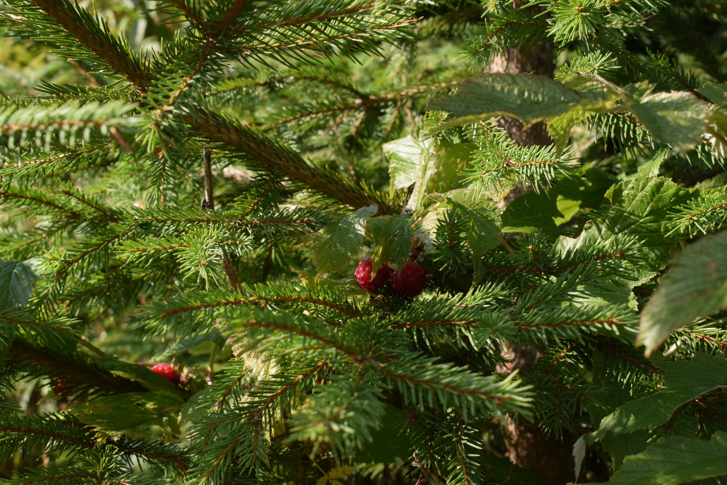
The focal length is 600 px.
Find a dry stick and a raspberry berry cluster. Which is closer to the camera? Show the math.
Dry stick: pixel (211, 206), depth ≈ 34.3 cm
Raspberry berry cluster: pixel (398, 278), depth ≈ 28.6 cm
Compare the depths: 28.6 < 34.3
Closer to the camera: raspberry berry cluster
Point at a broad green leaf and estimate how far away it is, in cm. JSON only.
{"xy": [507, 98], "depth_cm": 24.1}
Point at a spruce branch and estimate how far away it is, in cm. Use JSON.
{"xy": [286, 162], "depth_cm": 34.8}
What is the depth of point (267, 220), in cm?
31.8
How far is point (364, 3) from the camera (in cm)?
27.2
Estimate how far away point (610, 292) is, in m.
0.274
